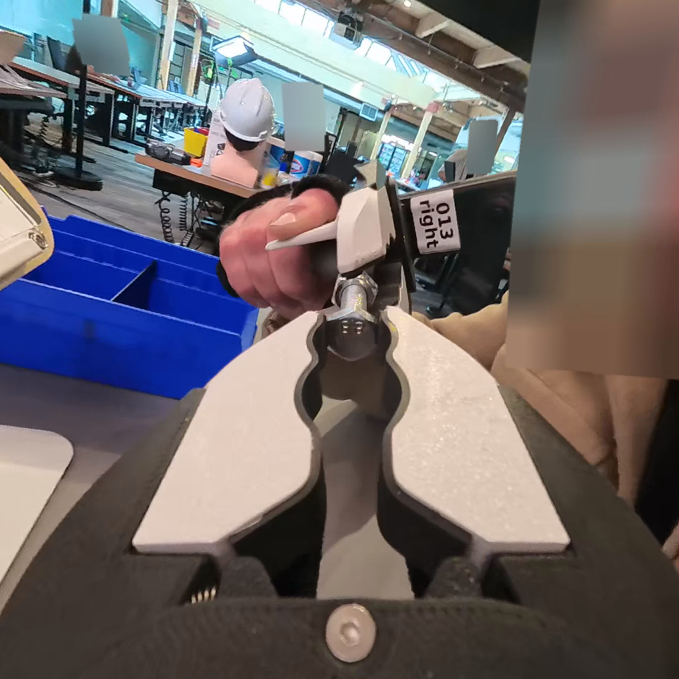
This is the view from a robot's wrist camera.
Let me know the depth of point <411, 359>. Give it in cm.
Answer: It's roughly 10.2 centimeters from the lens.
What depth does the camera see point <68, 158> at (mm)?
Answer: It's about 3912 millimeters away.
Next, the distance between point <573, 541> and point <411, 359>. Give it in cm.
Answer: My estimate is 5.2 centimeters.
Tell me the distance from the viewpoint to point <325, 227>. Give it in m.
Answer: Estimated at 0.181 meters.
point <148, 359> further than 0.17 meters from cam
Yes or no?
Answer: yes
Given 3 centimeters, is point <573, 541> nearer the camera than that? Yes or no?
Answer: no
